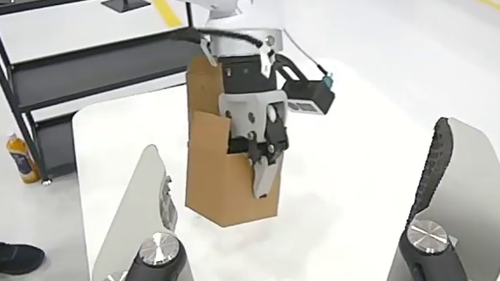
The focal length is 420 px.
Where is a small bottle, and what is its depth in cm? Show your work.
Pixel: (23, 155)
Opposite edges: (12, 136), (34, 183)
Span in pixels = √((34 - 12)² + (183 - 136)²) = 52 px
Physical span ≈ 18.4 cm
Distance from the camera = focal length · physical span / span in pixels = 420 · 18.4 / 52 = 148.6 cm
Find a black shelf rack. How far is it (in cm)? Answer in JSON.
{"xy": [86, 78], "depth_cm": 148.5}
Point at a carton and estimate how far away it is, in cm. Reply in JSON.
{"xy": [213, 187], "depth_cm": 49.8}
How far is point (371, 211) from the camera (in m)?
0.611
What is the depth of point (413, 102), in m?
2.025
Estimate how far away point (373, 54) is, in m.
2.401
